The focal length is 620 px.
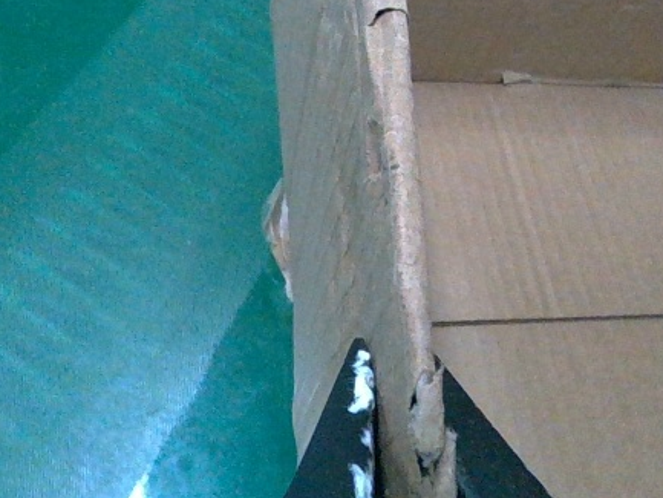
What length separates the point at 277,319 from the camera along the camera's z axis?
29.5cm

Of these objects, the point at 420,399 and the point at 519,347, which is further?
the point at 519,347

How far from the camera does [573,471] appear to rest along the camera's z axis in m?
0.253

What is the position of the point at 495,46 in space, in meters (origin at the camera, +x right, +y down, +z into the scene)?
(0.088, -0.109, 0.327)

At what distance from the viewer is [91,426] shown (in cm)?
26.1

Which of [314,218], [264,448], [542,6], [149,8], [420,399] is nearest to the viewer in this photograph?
[420,399]

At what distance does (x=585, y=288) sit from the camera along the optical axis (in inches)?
11.61

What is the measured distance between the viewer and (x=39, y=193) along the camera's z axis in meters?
0.311

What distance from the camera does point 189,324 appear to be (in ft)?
0.941

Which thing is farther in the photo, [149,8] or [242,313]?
[149,8]

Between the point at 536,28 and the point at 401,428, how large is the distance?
0.294 metres

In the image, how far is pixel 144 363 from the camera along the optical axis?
0.906 feet

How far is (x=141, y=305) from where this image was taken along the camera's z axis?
0.947ft

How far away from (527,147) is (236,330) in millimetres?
181

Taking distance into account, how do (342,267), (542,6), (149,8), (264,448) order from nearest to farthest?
(342,267) → (264,448) → (542,6) → (149,8)

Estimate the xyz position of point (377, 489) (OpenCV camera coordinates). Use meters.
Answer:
(0.006, 0.033, 0.086)

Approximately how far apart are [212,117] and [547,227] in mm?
190

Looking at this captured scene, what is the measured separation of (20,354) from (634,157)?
1.071 ft

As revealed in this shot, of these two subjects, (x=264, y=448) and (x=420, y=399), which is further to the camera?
(x=264, y=448)

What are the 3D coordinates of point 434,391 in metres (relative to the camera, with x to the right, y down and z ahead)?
(0.013, 0.018, 0.078)

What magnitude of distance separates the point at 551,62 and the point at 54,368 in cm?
30.0

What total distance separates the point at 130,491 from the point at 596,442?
0.629 feet

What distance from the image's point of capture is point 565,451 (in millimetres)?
256
